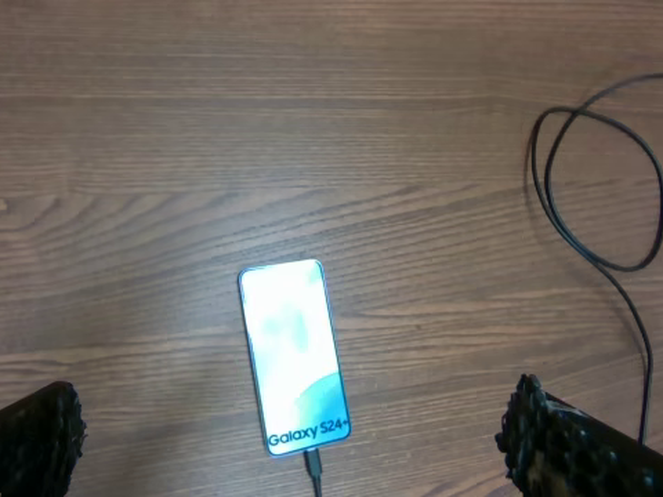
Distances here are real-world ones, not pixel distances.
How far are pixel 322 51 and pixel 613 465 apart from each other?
0.46m

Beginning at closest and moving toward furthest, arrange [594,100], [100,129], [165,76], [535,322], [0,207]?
[0,207] < [100,129] < [165,76] < [535,322] < [594,100]

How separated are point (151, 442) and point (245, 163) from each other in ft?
0.82

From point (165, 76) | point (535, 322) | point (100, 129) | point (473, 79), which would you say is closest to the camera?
point (100, 129)

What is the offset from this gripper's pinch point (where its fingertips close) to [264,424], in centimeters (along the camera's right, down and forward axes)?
(-4.8, 11.2, 27.3)

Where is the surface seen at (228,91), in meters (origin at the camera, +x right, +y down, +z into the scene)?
(-0.097, -0.147, 0.416)

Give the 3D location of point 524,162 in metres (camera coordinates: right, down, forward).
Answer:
(0.213, -0.096, 0.514)

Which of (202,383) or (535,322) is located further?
(535,322)

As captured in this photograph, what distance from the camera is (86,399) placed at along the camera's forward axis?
0.33m

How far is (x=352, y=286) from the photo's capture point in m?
0.42

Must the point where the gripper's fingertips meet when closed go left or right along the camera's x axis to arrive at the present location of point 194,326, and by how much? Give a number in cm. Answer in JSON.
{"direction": "left", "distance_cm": 10.8}

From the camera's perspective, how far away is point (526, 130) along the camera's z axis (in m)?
0.52

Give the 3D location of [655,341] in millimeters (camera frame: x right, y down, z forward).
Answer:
(365, 106, 529)

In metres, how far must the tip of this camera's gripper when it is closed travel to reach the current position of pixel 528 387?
0.05

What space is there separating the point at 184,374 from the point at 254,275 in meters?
0.10

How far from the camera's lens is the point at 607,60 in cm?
58.8

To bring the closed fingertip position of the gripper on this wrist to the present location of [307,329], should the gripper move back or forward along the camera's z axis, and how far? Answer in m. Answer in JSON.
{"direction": "forward", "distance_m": 0.296}

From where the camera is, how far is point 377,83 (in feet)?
1.54

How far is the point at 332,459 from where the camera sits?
38.8 centimetres

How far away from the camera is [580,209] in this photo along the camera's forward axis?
529 millimetres

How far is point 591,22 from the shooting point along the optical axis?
59.2cm

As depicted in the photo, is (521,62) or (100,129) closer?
(100,129)

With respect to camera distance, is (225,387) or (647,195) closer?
(225,387)

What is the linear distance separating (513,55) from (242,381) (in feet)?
1.55

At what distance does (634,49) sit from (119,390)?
28.48 inches

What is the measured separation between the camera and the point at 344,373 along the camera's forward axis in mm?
405

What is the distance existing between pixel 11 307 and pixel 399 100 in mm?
404
